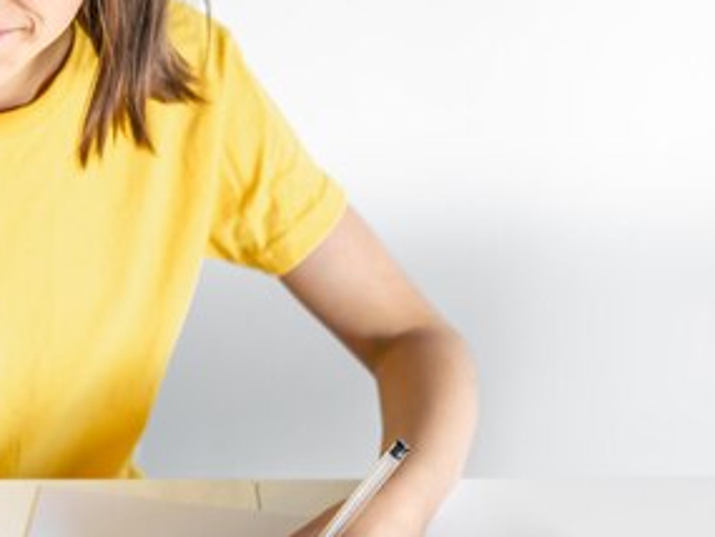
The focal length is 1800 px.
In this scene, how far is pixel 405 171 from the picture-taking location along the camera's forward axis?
1489 mm

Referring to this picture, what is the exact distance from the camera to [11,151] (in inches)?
44.3

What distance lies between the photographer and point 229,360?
1561 mm

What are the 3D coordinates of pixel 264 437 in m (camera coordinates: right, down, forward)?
(-0.08, 0.15, 1.61)

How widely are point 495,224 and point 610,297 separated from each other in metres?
0.14

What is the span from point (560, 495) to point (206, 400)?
582 mm

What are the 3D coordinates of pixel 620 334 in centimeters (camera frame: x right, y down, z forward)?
(24, 6, 161)

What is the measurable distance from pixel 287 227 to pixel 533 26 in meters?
0.34

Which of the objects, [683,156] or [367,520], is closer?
[367,520]

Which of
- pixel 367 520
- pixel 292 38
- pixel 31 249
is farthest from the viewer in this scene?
pixel 292 38

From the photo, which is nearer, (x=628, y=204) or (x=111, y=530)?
(x=111, y=530)

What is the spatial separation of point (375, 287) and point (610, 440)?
0.53 metres

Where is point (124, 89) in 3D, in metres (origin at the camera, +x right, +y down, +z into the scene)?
(-0.15, -0.11, 1.13)

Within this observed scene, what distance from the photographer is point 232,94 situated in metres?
1.19

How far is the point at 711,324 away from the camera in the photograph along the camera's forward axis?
163 cm

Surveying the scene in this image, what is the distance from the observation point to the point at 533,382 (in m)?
1.63

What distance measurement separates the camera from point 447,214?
1520 millimetres

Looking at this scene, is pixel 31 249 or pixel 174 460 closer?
pixel 31 249

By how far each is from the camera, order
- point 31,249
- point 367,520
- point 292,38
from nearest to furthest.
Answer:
point 367,520 → point 31,249 → point 292,38

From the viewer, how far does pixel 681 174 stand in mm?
1534

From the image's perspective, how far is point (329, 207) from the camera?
48.2 inches

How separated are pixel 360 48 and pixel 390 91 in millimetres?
46

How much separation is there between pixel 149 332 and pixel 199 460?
0.42m
